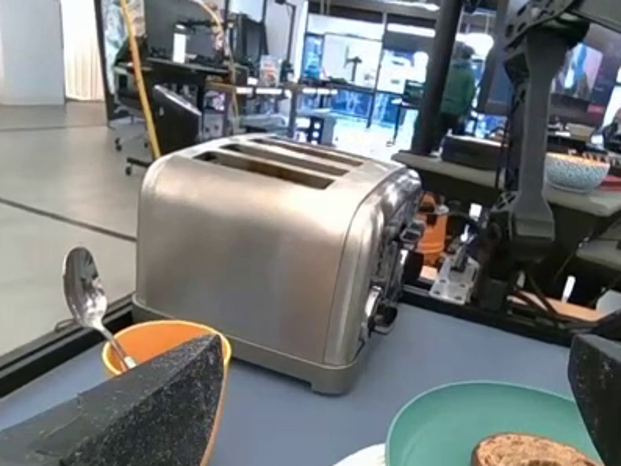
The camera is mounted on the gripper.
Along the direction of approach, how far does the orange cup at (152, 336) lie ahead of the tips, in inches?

8.9 in.

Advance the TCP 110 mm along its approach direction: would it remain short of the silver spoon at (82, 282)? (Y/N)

Y.

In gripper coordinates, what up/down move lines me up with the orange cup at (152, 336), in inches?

4.2 in down.

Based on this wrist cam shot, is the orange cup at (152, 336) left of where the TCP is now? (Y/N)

Y.

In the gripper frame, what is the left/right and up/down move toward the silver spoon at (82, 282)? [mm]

180 mm left and 54 mm down.

